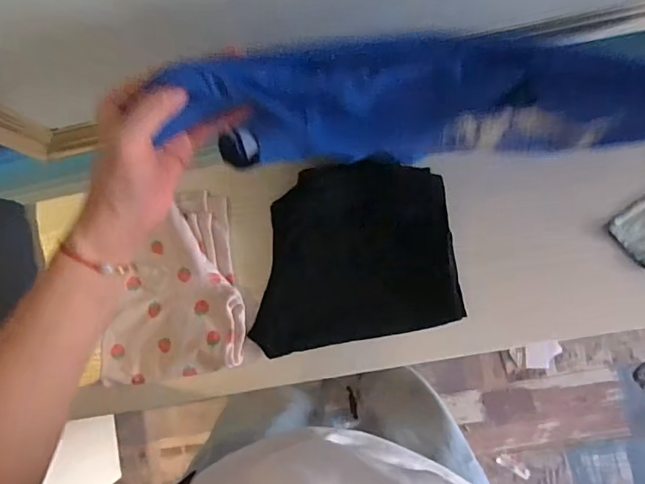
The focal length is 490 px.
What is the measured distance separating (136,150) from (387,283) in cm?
40.2

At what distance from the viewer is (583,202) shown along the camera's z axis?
25.11 inches

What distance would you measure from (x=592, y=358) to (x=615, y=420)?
0.182 m

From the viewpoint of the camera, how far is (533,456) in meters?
1.450

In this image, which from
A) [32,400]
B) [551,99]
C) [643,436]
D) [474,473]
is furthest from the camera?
[643,436]

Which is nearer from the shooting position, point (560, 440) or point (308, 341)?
point (308, 341)

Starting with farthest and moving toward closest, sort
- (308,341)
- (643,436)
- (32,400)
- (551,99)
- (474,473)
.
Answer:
(643,436) > (308,341) > (474,473) > (551,99) > (32,400)

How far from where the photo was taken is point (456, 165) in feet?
2.279

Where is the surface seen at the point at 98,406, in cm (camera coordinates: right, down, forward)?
(-32.4, 23.8, 71.0)

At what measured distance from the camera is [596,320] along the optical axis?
651 millimetres

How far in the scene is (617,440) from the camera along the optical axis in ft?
4.675

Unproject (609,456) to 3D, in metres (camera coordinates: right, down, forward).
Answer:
(0.833, 0.625, 1.427)

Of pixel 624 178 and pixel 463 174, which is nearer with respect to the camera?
pixel 624 178

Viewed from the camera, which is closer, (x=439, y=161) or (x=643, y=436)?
(x=439, y=161)

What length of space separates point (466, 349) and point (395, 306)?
6.33 inches

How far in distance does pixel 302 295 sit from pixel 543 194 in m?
0.353

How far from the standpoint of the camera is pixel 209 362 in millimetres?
661

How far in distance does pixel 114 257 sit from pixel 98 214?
1.31 inches

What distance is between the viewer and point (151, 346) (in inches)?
27.16

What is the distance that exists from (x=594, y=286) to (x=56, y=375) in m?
0.630

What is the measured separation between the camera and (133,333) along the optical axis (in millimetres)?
702

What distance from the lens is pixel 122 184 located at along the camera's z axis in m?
0.326

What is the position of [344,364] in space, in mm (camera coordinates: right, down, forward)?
(32, 184, 736)
